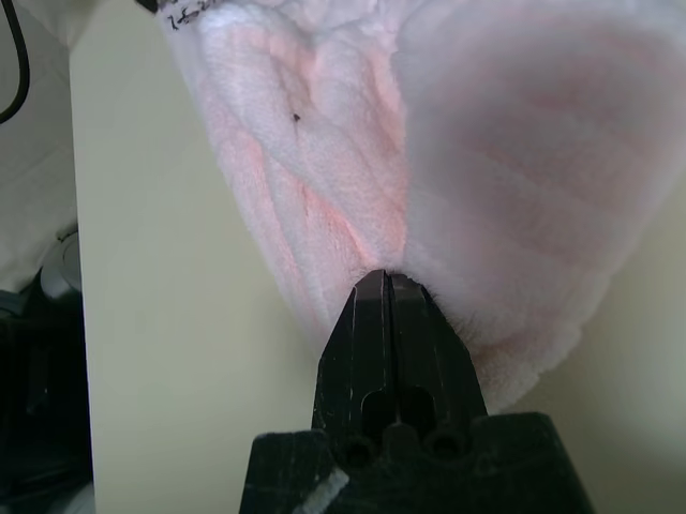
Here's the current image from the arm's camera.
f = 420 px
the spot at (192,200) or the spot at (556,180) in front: the spot at (556,180)
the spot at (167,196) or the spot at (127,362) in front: the spot at (127,362)
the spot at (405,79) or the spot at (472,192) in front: the spot at (472,192)
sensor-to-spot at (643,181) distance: 107 mm
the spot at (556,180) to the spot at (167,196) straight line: 153 mm
